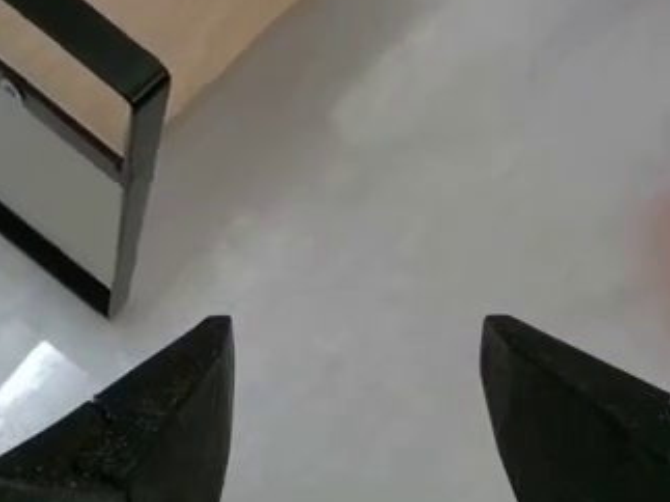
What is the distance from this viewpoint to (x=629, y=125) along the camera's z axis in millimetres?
444

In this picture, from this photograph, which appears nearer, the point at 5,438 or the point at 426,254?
the point at 5,438

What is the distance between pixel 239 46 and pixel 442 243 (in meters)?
0.211

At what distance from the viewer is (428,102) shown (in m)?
0.393

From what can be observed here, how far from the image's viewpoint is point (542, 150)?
0.410 metres

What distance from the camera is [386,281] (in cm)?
34.2

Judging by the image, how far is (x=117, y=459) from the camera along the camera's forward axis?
0.199 ft

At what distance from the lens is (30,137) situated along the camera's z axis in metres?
0.297

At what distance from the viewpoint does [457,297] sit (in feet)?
1.158

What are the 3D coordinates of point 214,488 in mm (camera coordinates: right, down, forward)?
(-16, 31, 89)

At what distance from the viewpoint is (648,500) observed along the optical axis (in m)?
0.067

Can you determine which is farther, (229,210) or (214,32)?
(229,210)

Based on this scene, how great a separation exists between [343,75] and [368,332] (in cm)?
14.7

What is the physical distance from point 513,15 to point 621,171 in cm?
12.2

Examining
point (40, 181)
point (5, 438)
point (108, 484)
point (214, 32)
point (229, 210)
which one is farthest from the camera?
point (229, 210)

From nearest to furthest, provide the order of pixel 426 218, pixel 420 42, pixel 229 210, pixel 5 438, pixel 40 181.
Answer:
pixel 5 438 → pixel 40 181 → pixel 229 210 → pixel 426 218 → pixel 420 42

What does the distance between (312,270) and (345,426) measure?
0.075 metres

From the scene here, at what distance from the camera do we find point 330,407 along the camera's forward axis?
0.309 m

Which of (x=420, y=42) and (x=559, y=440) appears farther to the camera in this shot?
(x=420, y=42)

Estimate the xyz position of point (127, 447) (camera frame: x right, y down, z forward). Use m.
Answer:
(-0.020, 0.019, 0.063)

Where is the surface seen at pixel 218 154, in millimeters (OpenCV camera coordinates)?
(-59, -48, 334)

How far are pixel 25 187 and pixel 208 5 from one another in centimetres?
15.9

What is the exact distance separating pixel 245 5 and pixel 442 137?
225 millimetres
